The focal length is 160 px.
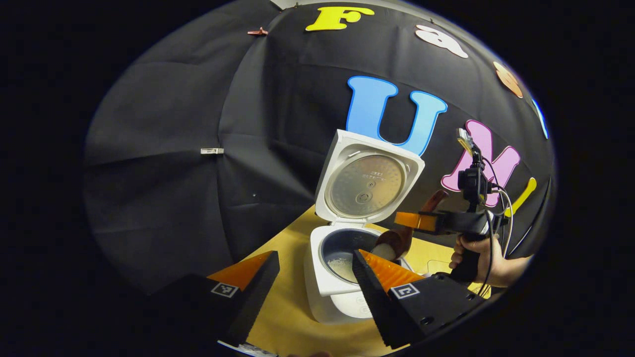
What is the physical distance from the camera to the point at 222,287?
61 mm

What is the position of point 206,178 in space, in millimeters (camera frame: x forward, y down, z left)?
(524, -21, 443)

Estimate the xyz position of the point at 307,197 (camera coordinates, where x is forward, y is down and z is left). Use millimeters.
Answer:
(784, 83, 49)

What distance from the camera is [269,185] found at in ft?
2.399

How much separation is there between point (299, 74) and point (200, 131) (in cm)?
44.5

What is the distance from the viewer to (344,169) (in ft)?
1.063

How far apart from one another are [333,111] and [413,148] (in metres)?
0.313

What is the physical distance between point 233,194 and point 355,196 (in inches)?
21.68

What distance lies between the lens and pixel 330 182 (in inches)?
13.15

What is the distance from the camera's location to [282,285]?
322mm

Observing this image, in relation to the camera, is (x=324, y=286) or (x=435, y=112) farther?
(x=435, y=112)

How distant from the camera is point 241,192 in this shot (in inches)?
26.88

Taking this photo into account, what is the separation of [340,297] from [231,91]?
30.02 inches

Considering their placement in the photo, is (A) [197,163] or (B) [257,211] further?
(B) [257,211]

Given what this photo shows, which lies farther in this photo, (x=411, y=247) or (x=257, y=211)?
(x=257, y=211)

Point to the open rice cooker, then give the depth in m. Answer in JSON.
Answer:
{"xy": [342, 267], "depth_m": 0.382}

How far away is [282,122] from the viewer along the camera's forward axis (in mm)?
605

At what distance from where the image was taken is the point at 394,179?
359mm
